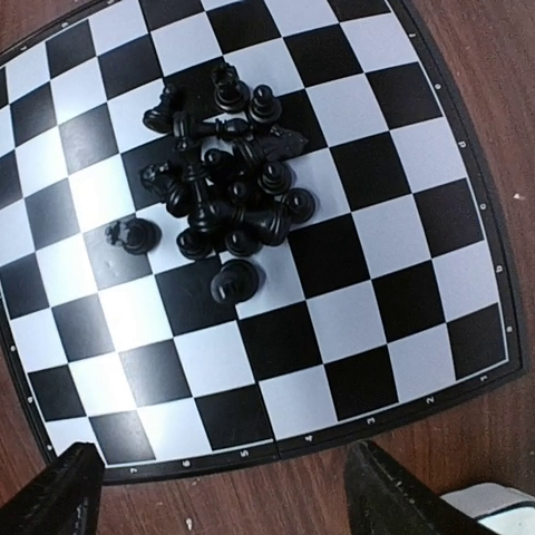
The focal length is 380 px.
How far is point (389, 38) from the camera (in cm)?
15.5
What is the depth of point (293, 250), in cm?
16.8
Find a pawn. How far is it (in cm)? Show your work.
Position in the image: (235, 284)
Endpoints: (217, 301), (253, 265)
Size in the image = sqrt((253 - 217)^2 + (301 - 265)^2) = 51 px
Physical size: about 2.3 cm
Depth = focal length * physical size / size in the image = 380 * 2.3 / 51 = 17.1 cm
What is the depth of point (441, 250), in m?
0.15
